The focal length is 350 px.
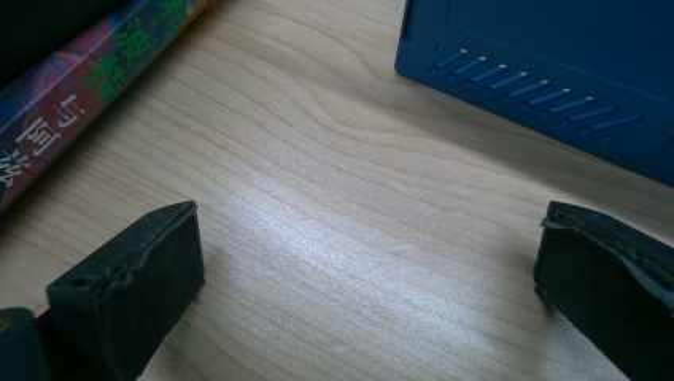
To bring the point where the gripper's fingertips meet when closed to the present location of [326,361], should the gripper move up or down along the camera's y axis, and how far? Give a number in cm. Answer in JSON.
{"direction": "down", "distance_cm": 3.7}

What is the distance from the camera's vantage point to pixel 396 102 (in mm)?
124

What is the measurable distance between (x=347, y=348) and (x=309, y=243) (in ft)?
0.098

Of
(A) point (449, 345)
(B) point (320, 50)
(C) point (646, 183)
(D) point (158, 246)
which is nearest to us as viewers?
(D) point (158, 246)

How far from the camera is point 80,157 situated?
0.115 metres

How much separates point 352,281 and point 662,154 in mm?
99

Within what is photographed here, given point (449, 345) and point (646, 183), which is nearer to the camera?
point (449, 345)

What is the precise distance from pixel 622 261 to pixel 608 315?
1.1 cm

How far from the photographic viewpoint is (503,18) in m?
0.094

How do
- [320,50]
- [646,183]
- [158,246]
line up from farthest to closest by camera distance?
[320,50] → [646,183] → [158,246]

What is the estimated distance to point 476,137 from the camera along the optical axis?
4.60 inches

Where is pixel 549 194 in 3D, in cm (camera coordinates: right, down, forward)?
(6.7, 0.1, 10.7)

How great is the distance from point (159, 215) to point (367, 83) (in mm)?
86

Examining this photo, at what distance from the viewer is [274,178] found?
0.110 m

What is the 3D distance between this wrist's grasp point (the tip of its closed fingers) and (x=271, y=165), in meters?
0.033

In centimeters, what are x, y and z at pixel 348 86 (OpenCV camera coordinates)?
(0.5, -3.8, 12.7)

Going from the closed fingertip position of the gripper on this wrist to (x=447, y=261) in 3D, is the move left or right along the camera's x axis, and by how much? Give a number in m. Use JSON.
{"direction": "right", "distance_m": 0.023}

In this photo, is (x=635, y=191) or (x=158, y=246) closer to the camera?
(x=158, y=246)

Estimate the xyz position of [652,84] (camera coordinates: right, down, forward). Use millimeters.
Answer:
(81, -27, 88)

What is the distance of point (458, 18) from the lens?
0.100 metres

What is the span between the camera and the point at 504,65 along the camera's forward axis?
10.5 centimetres

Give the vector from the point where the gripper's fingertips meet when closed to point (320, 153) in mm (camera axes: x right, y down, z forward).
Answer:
(-14, -19, 2)

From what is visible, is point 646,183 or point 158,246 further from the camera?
point 646,183

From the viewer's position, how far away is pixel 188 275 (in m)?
0.077

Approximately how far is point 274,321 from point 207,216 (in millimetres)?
38

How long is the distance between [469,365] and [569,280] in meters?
0.033

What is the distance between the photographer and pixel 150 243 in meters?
0.064
